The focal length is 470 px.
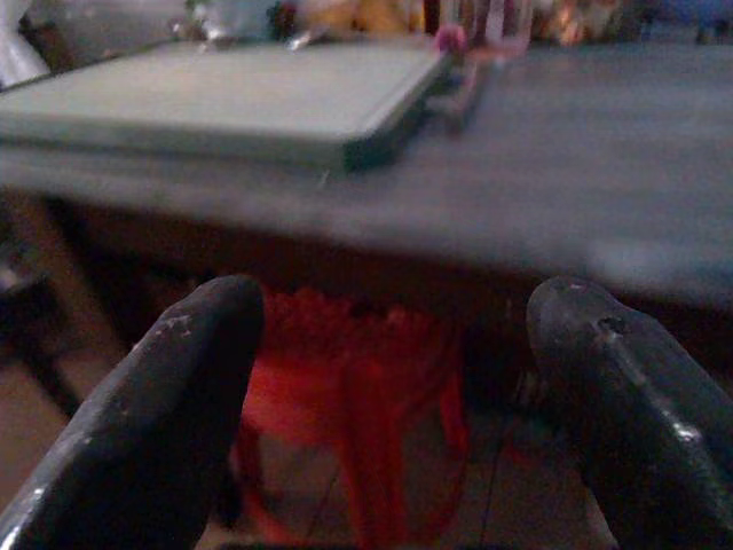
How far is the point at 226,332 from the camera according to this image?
7.7cm

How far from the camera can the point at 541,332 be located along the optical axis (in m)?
0.094

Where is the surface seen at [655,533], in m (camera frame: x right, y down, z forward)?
(0.037, 0.034, 0.061)

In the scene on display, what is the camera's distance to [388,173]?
0.256m

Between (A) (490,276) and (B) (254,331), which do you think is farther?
(A) (490,276)

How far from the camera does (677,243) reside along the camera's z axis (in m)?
0.186

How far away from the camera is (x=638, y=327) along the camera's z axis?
0.234 feet

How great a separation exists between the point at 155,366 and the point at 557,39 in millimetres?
551

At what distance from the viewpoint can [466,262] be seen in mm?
206

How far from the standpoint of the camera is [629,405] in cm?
6.4

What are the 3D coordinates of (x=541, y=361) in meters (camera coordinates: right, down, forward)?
(0.034, 0.017, 0.095)

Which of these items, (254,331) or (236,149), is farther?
(236,149)

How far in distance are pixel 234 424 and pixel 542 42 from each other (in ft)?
1.792

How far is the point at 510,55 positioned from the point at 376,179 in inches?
12.05

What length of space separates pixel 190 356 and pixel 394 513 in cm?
53.5

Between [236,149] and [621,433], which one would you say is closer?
[621,433]

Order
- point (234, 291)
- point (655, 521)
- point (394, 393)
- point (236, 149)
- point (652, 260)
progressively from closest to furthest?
1. point (655, 521)
2. point (234, 291)
3. point (652, 260)
4. point (236, 149)
5. point (394, 393)

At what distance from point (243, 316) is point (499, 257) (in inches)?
5.41

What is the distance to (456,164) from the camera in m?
0.260

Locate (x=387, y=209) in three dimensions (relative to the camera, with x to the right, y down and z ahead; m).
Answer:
(0.007, -0.032, 0.225)

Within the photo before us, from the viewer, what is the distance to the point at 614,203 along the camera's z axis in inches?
8.42

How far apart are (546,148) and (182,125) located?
0.217m

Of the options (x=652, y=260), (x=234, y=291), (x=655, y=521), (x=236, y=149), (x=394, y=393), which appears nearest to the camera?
(x=655, y=521)
